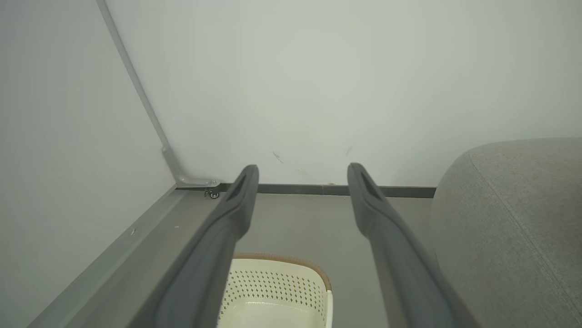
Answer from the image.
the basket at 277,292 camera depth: 0.56 m
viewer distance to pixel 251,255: 0.54 m
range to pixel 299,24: 0.61 m
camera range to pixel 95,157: 0.70 m
